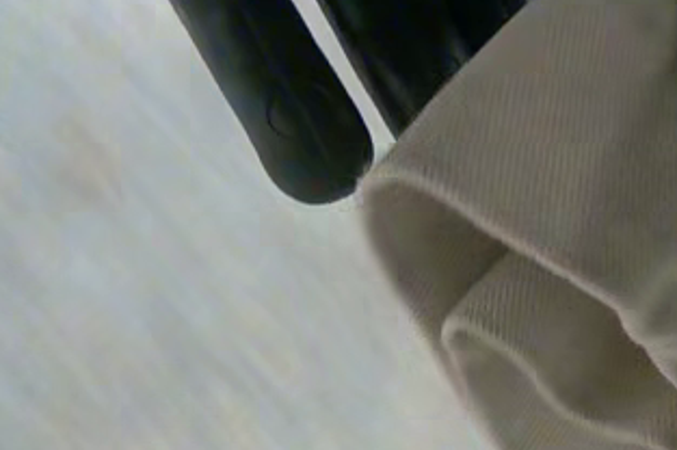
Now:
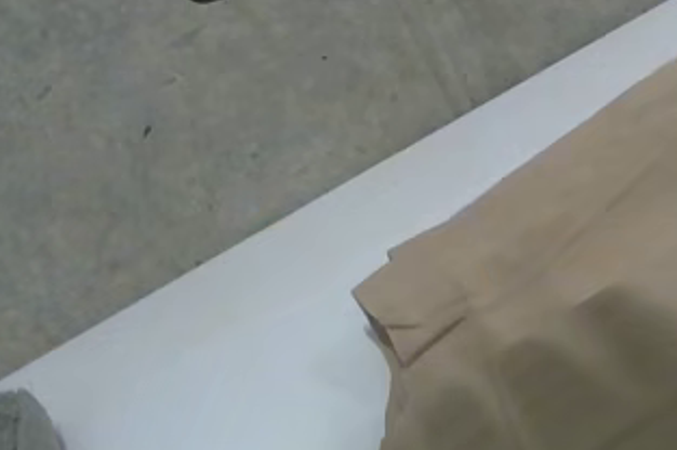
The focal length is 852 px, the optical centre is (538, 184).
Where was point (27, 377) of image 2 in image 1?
out of view
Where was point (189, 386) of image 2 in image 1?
out of view
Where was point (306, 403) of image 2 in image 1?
out of view
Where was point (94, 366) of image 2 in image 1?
out of view
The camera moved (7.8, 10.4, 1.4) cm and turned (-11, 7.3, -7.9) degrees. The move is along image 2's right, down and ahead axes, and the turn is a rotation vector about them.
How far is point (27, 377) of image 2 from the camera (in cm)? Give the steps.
Match in image 1: out of view, so can't triangulate
Depth by eye ~ 54.5 cm
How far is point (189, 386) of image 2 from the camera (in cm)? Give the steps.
Match in image 1: out of view, so can't triangulate
Depth by eye ~ 39.7 cm
